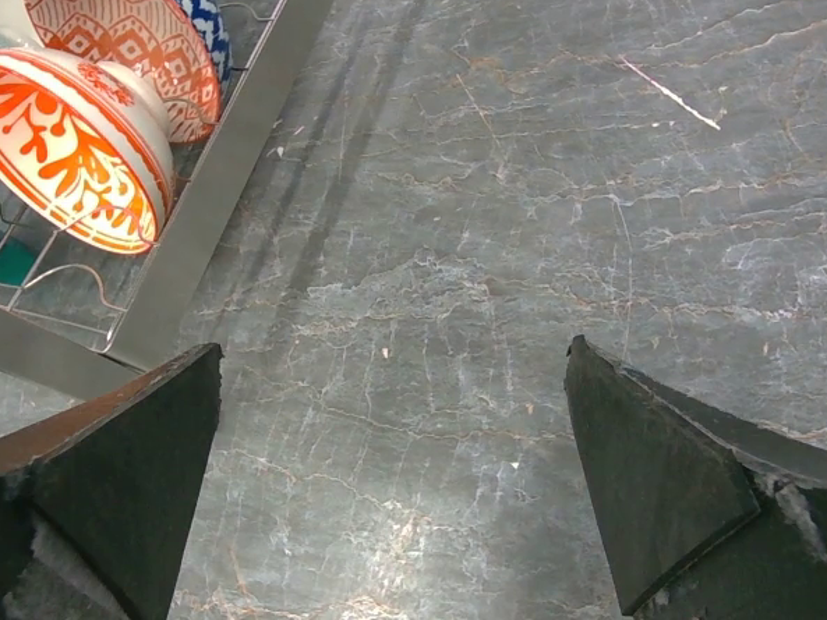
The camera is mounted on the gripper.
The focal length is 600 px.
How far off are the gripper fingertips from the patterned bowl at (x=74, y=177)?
263 mm
